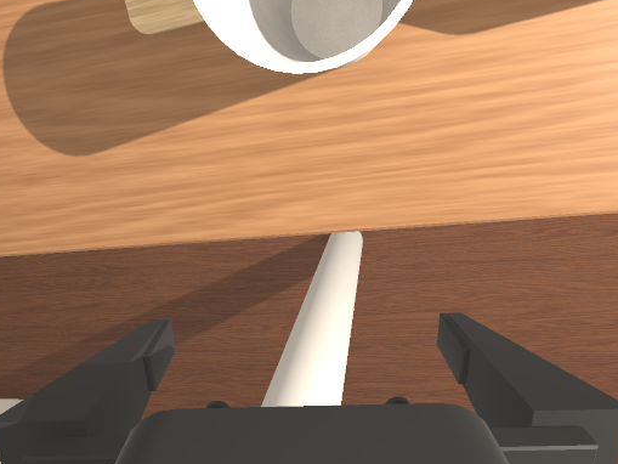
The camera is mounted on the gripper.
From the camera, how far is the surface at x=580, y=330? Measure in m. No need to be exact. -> 1.13 m.
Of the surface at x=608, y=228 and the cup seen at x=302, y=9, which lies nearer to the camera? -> I'd say the cup seen at x=302, y=9.
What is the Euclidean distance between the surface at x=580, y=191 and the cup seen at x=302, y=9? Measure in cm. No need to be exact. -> About 17 cm, straight-line.
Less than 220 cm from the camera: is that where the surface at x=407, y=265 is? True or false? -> True
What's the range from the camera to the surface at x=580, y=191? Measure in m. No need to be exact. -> Its depth is about 0.23 m.
